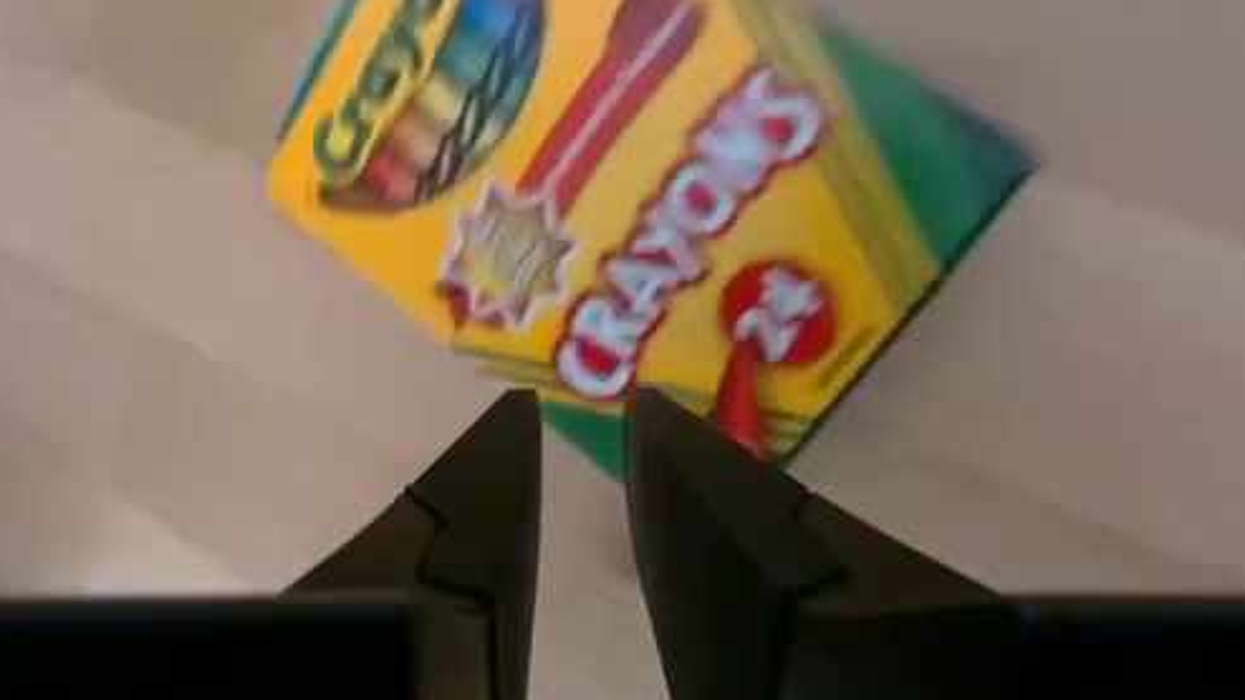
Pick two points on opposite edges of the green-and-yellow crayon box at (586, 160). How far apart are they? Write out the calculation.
Physical span ≈ 9.7 cm
Opposite edges: (342, 2), (880, 350)
Span in the image = sqrt((880 - 342)^2 + (350 - 2)^2) = 641 px
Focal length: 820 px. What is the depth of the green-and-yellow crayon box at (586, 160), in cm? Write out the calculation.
Depth = focal length * physical span / span in the image = 820 * 9.7 / 641 = 12.4 cm
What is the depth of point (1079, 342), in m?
0.124
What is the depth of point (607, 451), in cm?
12.7
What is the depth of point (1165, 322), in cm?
12.0
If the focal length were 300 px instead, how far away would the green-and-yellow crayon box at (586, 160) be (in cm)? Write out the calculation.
Depth = focal length * physical span / span in the image = 300 * 9.7 / 641 = 4.5 cm
